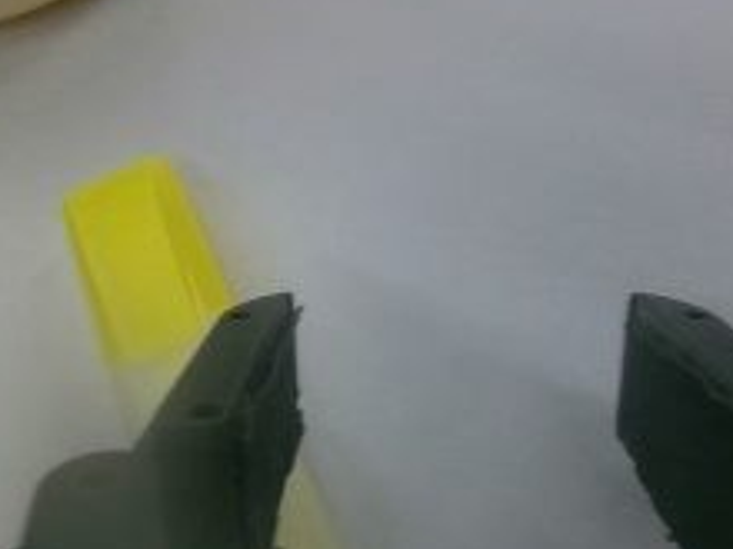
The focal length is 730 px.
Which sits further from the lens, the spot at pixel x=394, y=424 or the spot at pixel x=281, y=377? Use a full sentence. Given the spot at pixel x=281, y=377 and the spot at pixel x=394, y=424, the farther one from the lens is the spot at pixel x=394, y=424.
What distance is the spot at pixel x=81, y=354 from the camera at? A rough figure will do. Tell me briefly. The spot at pixel x=81, y=354 sits 140 mm from the camera.
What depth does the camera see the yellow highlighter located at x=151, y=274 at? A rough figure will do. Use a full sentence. The depth of the yellow highlighter located at x=151, y=274 is 133 mm.
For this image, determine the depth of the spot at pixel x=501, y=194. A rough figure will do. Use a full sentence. Seen from the camera, the spot at pixel x=501, y=194 lies at a depth of 144 mm.
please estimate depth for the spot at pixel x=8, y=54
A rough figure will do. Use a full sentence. Relative to the camera, the spot at pixel x=8, y=54 sits at a depth of 179 mm.
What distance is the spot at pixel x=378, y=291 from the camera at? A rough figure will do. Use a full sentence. The distance from the camera to the spot at pixel x=378, y=291 is 138 mm.
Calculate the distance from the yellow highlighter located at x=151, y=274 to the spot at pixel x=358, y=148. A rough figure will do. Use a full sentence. The Euclidean distance from the yellow highlighter located at x=151, y=274 to the spot at pixel x=358, y=148 measures 50 mm.
